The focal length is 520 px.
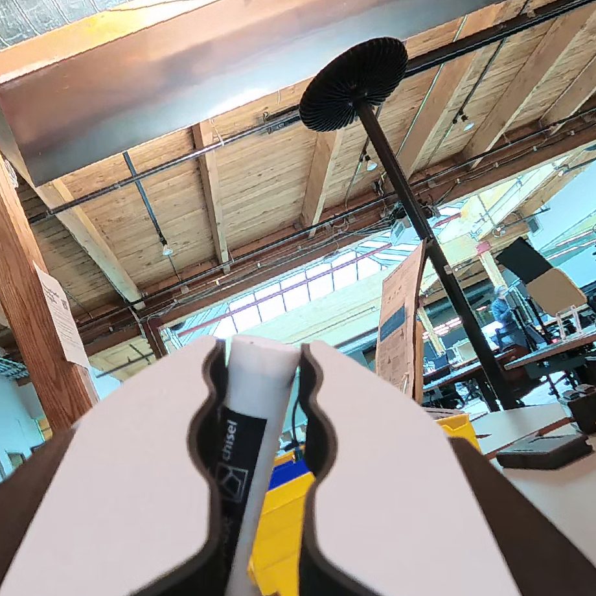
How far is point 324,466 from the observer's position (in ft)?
0.296

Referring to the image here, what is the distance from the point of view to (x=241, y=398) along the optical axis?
0.127 m

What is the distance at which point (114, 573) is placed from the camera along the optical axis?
0.206ft

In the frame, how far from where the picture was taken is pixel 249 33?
270.4 centimetres

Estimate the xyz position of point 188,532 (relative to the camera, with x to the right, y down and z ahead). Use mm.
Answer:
(-16, 35, 70)

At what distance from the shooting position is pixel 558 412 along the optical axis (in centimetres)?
95.0

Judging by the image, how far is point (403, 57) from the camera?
6.433 ft

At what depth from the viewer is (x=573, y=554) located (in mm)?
72

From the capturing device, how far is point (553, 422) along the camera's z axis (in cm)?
84.8

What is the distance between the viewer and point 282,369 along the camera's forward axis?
12.7 cm
